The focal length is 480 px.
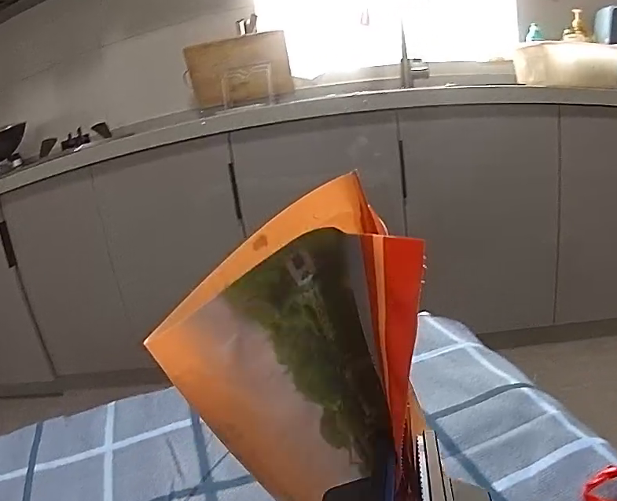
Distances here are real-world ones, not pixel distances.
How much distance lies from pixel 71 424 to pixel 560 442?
0.524m

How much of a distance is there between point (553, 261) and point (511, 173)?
0.949ft

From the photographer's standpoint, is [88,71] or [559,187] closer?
[559,187]

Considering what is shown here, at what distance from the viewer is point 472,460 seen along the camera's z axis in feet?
1.172

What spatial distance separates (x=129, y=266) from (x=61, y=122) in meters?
0.892

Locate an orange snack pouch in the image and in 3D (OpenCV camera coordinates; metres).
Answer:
[306, 345], at (0.000, 0.018, 0.090)

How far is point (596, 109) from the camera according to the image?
3.533 feet

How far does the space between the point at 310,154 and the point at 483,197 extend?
456mm

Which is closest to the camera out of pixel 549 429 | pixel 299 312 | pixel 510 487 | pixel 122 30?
pixel 299 312

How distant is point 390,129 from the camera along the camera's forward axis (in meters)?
1.165

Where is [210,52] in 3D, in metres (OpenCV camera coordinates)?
(-0.352, -0.674, 1.533)

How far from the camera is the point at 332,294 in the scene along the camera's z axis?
0.090 m

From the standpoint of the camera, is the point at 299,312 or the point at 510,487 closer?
the point at 299,312

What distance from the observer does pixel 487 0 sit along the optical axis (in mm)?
1511

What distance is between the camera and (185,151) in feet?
4.039

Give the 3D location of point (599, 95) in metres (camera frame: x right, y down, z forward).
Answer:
(0.723, -0.436, 1.054)

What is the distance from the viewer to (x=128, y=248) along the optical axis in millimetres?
1334

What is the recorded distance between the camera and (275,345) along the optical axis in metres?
0.091
